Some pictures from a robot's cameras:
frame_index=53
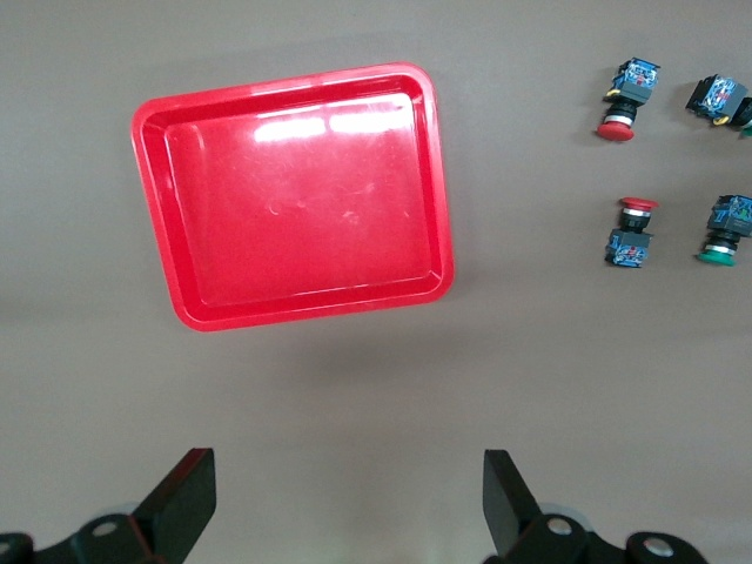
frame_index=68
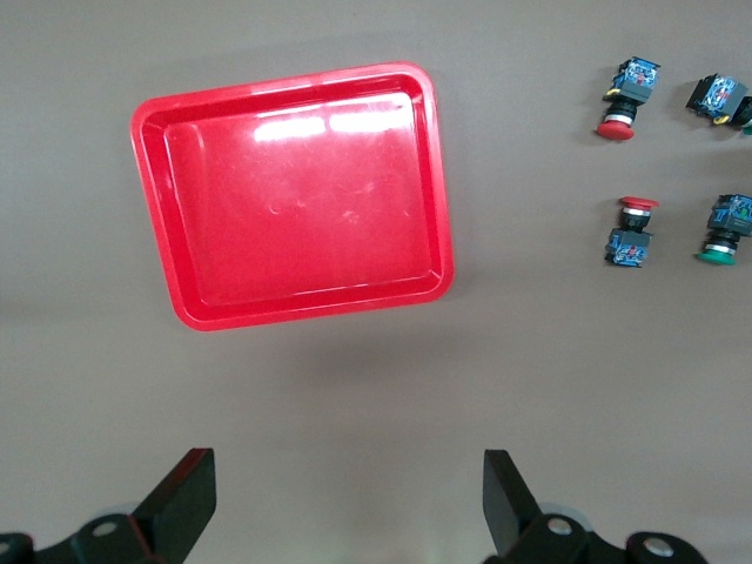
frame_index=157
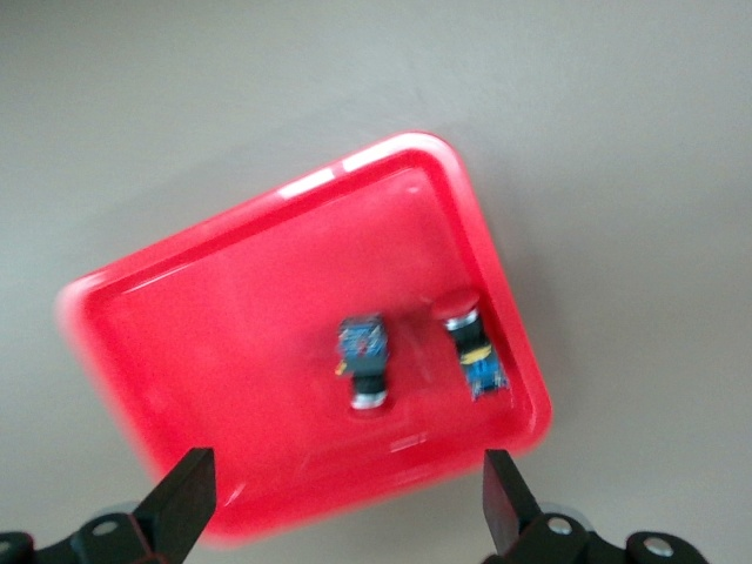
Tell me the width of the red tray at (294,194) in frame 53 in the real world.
32.4cm
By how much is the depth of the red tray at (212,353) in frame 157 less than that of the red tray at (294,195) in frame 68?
13.7cm
